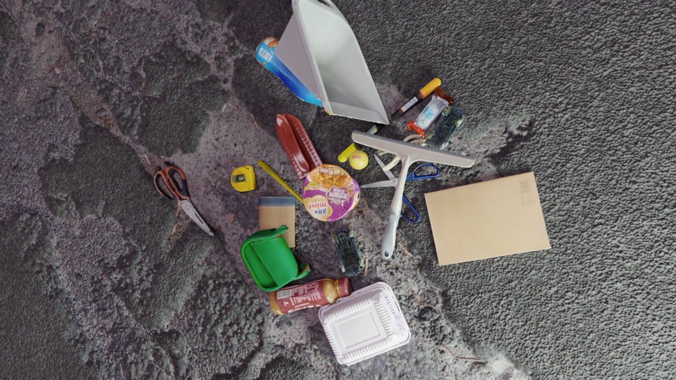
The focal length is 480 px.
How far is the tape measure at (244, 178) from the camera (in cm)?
109.6
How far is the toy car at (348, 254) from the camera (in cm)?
101.8
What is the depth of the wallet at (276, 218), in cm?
106.9
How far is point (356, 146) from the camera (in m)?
1.01
